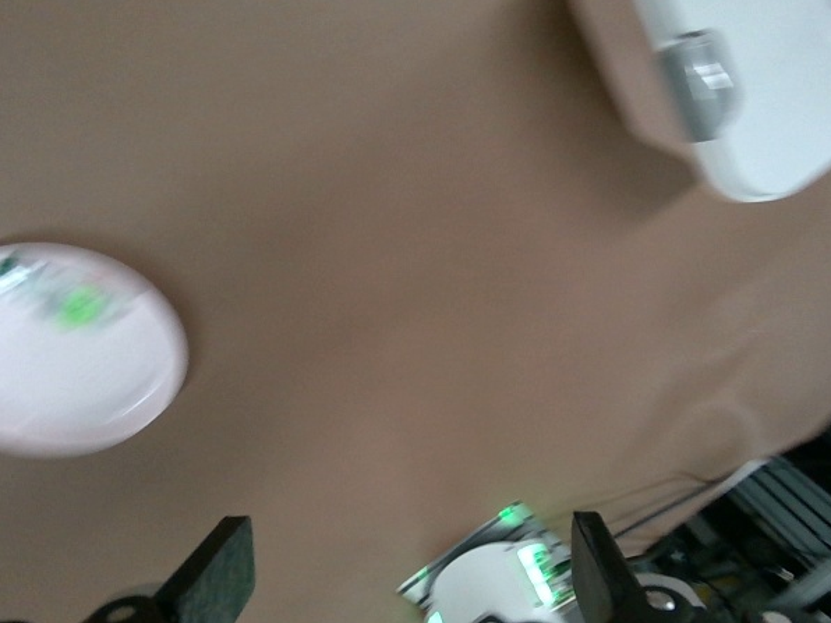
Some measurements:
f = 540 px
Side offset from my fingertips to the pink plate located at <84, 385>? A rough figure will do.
12 in to the left.
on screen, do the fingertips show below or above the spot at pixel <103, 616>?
Above.
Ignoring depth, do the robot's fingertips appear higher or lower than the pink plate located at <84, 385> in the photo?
Lower.
